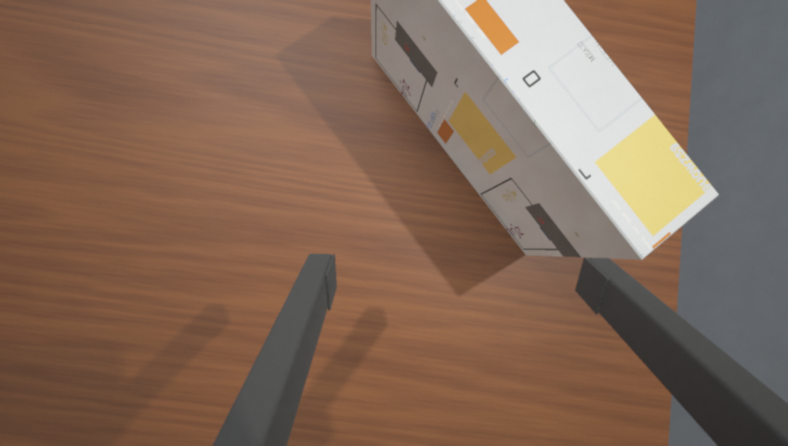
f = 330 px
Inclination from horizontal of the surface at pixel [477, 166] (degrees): 90
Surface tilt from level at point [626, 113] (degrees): 0
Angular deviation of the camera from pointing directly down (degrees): 6
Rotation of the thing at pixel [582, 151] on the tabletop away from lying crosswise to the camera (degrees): 53
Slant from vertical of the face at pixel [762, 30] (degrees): 0
